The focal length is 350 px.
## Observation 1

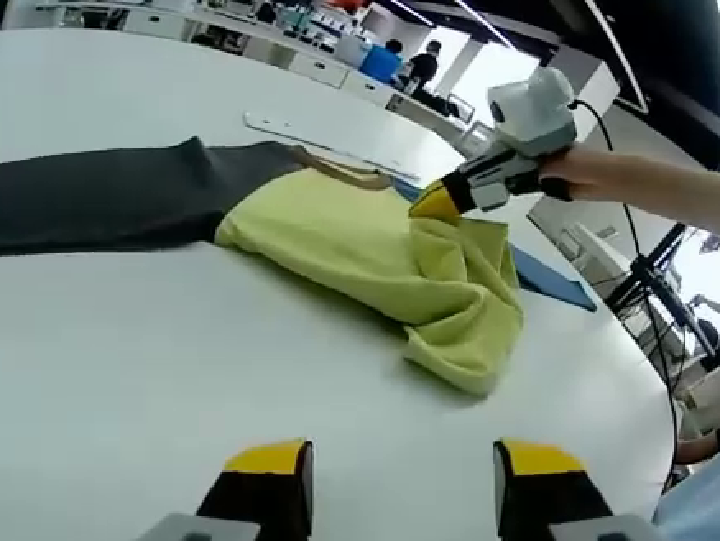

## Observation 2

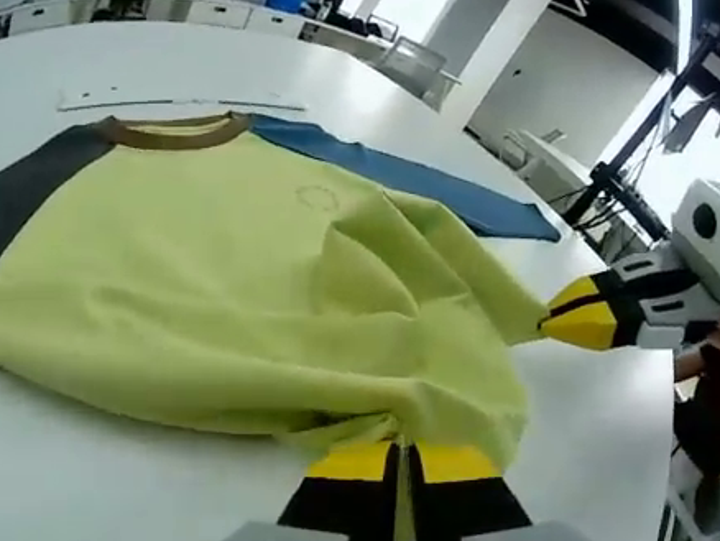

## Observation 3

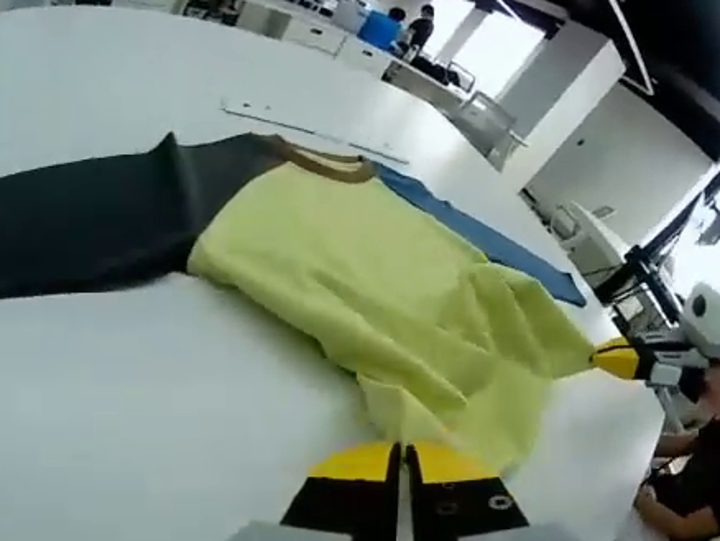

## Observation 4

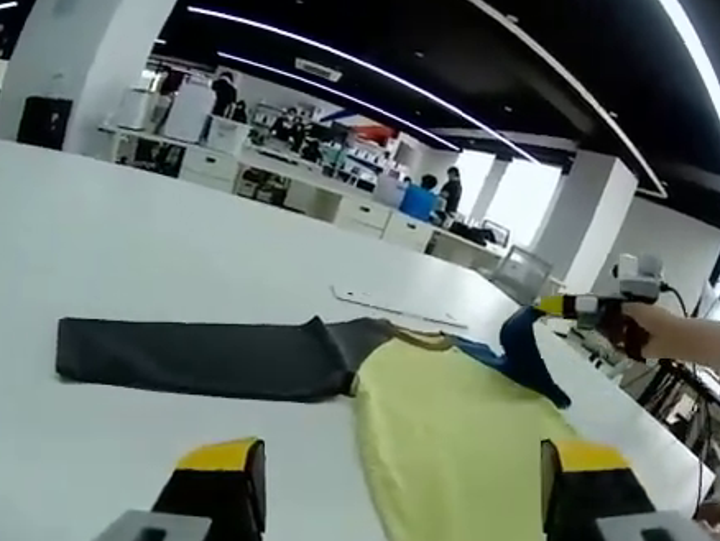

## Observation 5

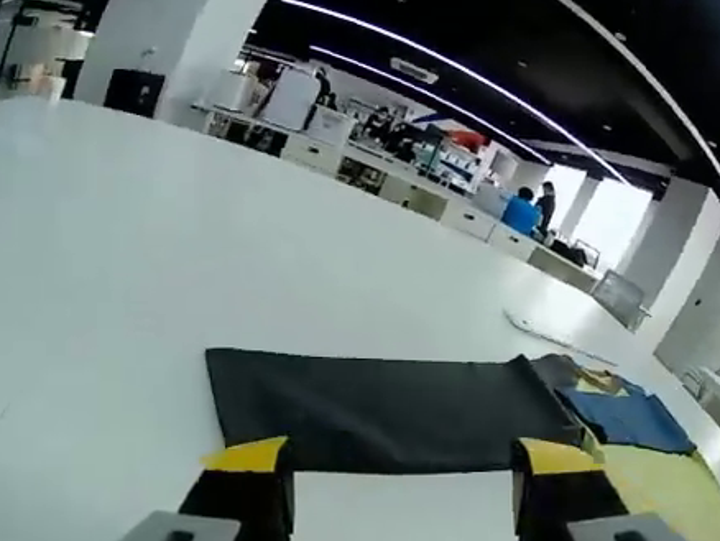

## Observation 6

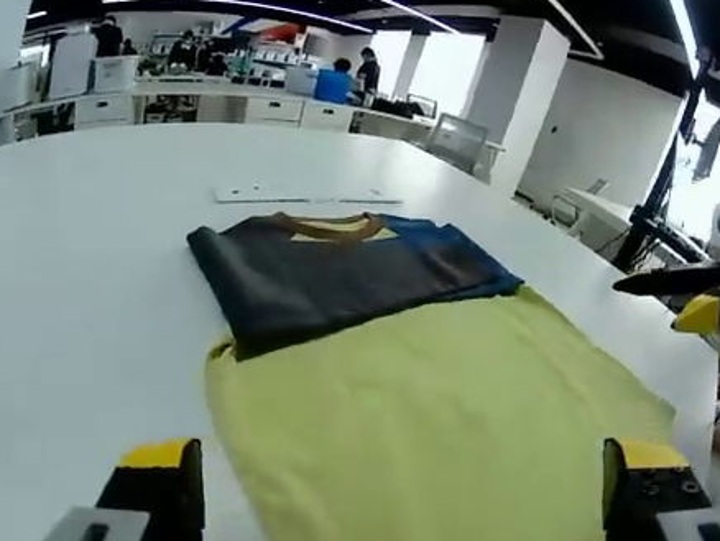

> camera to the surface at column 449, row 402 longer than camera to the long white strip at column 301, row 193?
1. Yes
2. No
2
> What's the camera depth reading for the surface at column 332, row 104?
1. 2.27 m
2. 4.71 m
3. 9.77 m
1
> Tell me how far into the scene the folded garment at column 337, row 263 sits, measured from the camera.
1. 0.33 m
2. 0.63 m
1
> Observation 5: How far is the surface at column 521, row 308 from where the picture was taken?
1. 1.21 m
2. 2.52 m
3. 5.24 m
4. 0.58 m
4
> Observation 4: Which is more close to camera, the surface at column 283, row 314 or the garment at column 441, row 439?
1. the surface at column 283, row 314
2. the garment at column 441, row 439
2
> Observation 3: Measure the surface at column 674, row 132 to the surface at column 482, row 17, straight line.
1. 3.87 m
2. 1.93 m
1
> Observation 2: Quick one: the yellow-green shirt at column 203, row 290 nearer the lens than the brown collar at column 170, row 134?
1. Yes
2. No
1
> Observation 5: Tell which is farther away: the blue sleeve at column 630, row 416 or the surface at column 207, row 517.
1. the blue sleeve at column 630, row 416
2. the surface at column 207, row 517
1
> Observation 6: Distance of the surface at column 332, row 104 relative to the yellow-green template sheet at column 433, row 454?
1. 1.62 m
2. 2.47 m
2
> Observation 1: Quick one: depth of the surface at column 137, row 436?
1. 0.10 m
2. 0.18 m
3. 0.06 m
1
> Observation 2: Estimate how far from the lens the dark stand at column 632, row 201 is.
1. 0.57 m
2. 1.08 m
1
